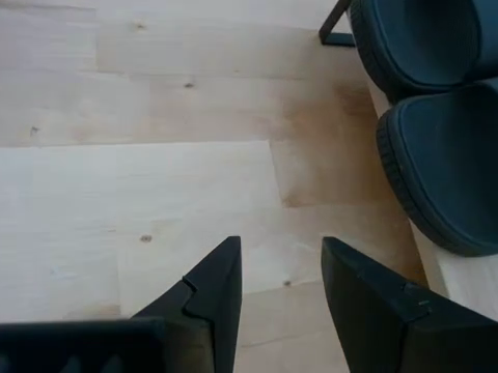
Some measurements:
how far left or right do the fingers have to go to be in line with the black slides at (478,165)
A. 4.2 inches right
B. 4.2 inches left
A
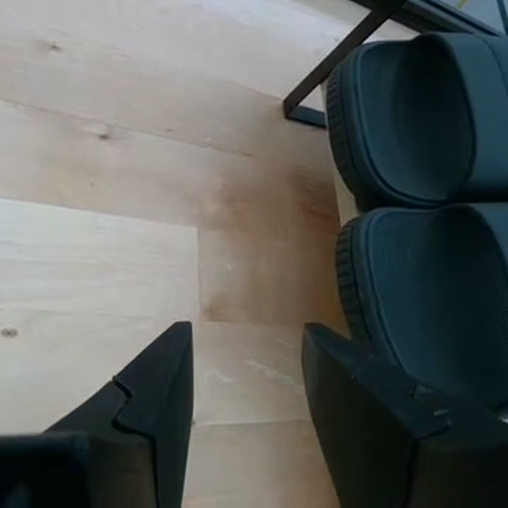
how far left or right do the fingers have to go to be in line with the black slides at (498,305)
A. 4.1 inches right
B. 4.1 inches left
A
